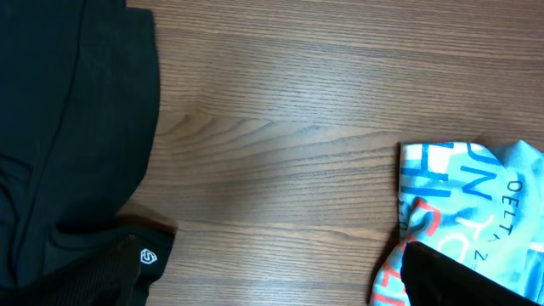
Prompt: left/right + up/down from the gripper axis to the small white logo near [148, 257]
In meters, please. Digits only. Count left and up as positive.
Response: (0.140, -0.169)

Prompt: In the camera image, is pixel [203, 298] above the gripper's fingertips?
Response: no

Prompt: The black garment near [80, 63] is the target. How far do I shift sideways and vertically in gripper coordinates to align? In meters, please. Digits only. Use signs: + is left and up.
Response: (0.198, 0.032)

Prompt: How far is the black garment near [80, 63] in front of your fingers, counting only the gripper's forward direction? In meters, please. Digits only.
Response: 0.222

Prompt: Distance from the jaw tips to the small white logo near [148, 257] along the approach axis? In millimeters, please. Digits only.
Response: 154

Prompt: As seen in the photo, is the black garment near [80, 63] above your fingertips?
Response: yes

